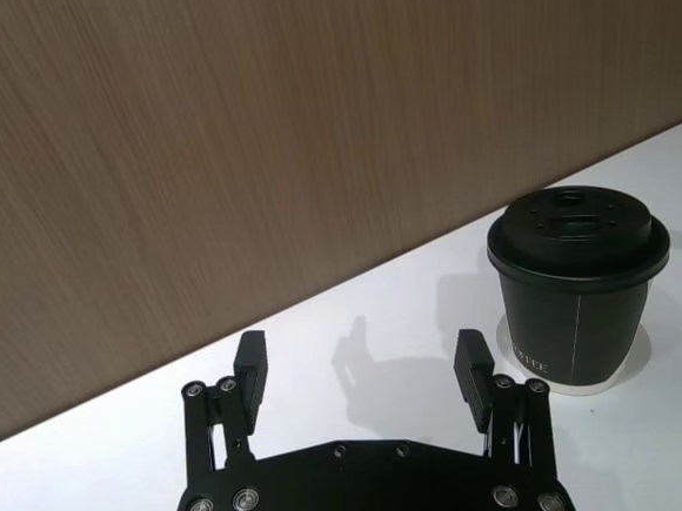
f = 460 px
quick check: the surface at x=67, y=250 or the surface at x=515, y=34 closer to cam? the surface at x=67, y=250
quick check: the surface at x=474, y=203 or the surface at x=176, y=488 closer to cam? the surface at x=176, y=488
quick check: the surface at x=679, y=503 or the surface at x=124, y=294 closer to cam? the surface at x=679, y=503
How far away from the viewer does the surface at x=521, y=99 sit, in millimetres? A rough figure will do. 444 millimetres
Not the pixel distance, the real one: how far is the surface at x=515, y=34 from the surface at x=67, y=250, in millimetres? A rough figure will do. 407 millimetres
